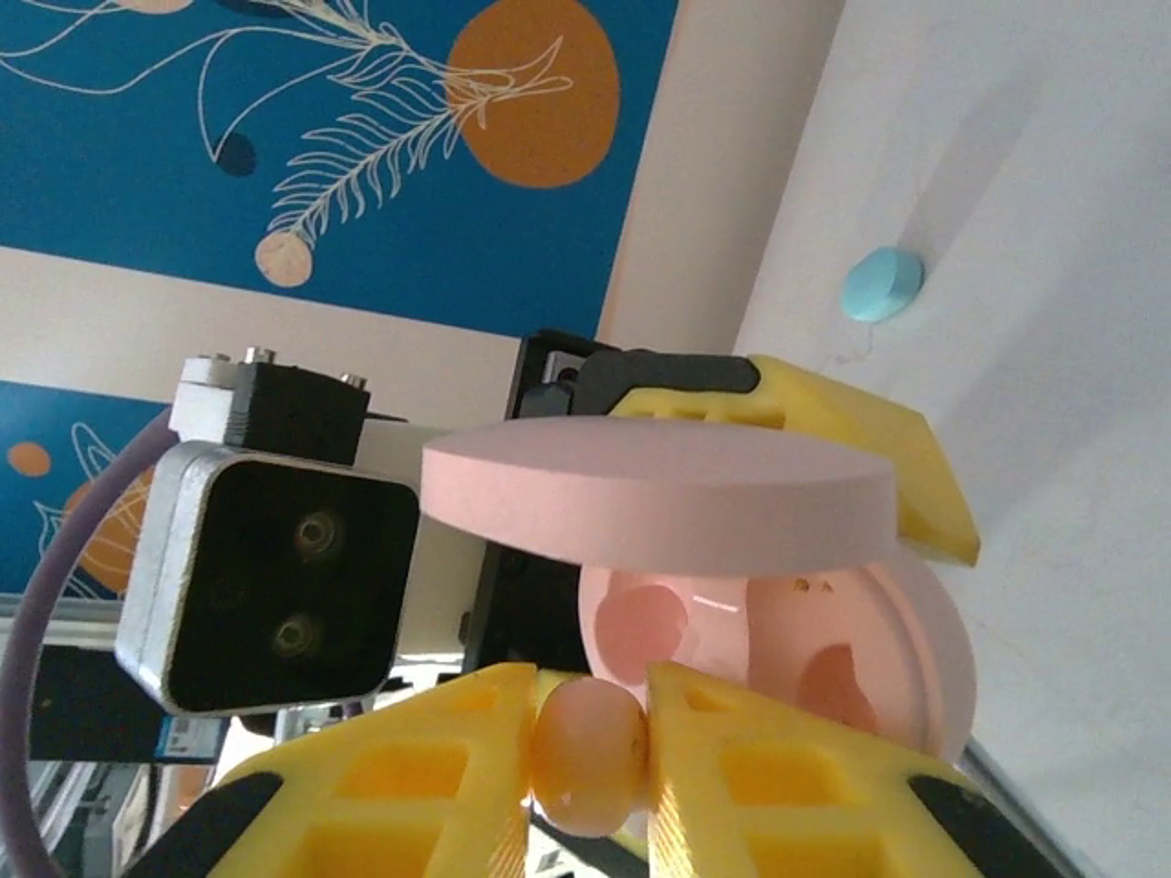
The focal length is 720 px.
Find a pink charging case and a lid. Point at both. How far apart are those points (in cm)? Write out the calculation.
Pink charging case: at (738, 549), depth ≈ 5.9 cm
Lid: at (698, 498), depth ≈ 5.9 cm
Gap across the image ≈ 0.5 cm
Depth gap = 5.9 - 5.9 = 0.0 cm
Total distance = sqrt(gap across the image^2 + depth gap^2) = sqrt(0.5^2 + 0.0^2) = 0.5 cm
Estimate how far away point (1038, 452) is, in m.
0.37
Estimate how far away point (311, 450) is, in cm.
13.1
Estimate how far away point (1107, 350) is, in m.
0.34
